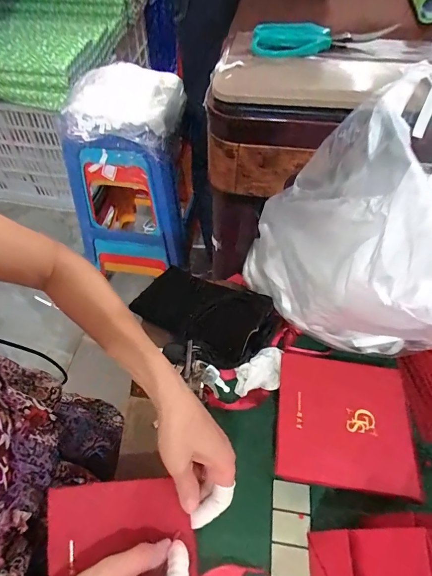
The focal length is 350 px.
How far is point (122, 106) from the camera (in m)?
0.82
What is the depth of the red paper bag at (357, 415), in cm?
40.7
